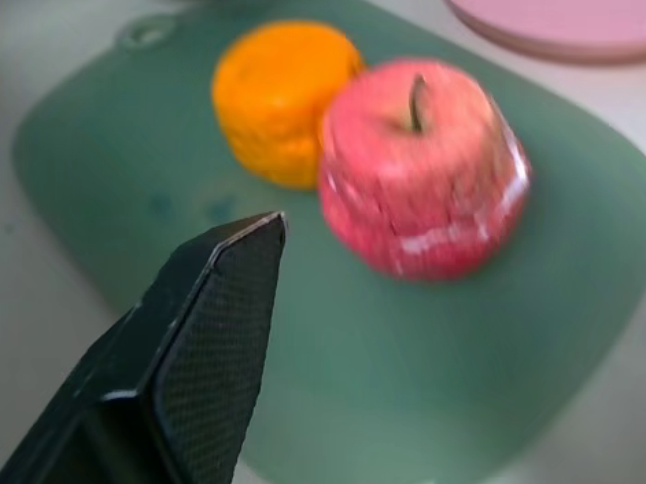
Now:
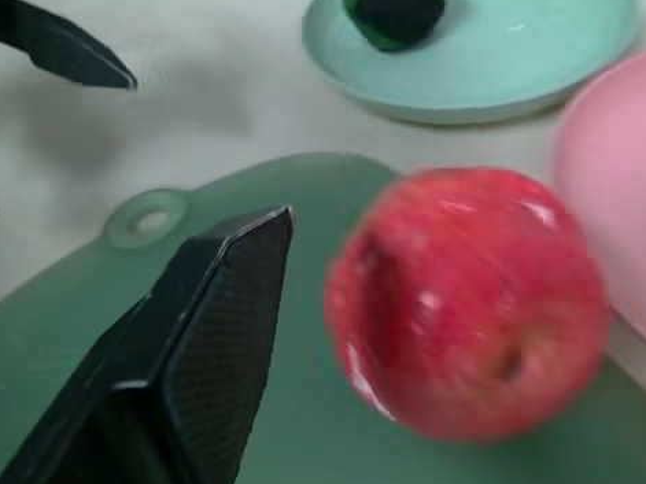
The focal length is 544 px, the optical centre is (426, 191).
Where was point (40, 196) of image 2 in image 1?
[47, 36]
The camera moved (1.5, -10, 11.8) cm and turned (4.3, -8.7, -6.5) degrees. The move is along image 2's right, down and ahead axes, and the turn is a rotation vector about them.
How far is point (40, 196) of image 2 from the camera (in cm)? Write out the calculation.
In image 1: (47, 36)
Lens distortion: small
Without the rotation = (47, 36) rotated by (-4.3, 8.7, 6.5) degrees = (180, 57)
Disparity in x = 180 - 40 = 140 px
Pixels from centre = 180 - 426 = -246 px
Depth = (focal length * move right - pixels from centre * move ahead) / disparity = (544 * 1.5 - (-246) * 11.8) / 140 = (816 - (-2902.8)) / 140 = 3718.8 / 140 = 26.6 cm
